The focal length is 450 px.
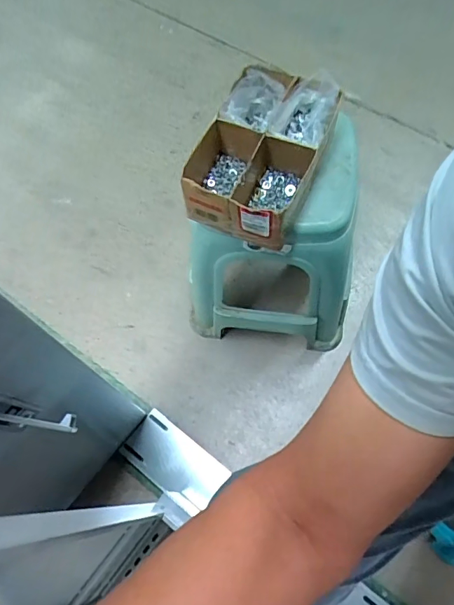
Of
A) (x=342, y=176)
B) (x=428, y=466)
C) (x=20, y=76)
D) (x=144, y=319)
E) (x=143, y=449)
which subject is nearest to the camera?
(x=428, y=466)

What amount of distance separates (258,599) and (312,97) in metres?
0.742

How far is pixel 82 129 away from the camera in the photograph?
1479 millimetres

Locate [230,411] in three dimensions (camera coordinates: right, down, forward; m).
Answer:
(0.008, 0.269, 1.120)

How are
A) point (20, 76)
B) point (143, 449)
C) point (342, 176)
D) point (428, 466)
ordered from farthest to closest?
point (20, 76) → point (143, 449) → point (342, 176) → point (428, 466)

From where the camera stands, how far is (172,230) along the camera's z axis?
53.55 inches

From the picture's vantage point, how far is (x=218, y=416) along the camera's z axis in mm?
1118

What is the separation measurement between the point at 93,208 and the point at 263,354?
67.0 centimetres

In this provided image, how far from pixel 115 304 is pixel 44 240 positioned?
29.3cm

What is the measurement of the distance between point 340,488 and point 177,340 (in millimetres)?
942

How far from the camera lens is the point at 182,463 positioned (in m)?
1.086

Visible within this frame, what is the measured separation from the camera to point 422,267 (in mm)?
240

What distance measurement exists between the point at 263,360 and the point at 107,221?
612 mm

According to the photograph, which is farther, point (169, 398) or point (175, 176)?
point (175, 176)

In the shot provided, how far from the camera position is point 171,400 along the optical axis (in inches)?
44.54

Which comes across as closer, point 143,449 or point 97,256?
point 143,449

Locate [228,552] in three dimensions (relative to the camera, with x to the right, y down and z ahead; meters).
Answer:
(0.001, 0.160, 0.290)

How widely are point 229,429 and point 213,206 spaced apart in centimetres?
60.6

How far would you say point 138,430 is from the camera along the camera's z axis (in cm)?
109.5

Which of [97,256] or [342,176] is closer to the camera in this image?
[342,176]

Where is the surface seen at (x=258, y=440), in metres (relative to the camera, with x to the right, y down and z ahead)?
(0.077, 0.332, 1.093)

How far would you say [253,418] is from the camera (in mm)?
1113

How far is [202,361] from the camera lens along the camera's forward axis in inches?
46.14
